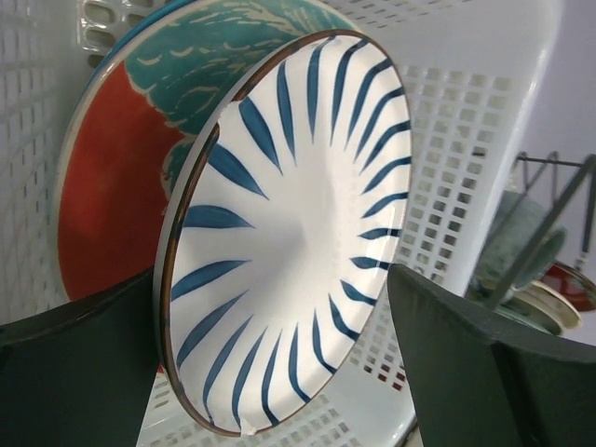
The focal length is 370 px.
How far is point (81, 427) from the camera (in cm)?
8.5
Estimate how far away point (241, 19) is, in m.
0.145
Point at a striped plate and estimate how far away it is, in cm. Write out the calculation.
Location: (277, 242)
Opposite edges: (213, 429), (349, 31)
Span in pixels = √((349 − 213)² + (429 − 31)²) = 421 px
True span ≈ 17.1 cm
Distance from the camera = focal length × true span ÷ span in pixels = 370 × 17.1 ÷ 421 = 15.0 cm
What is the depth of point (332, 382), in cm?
31.1
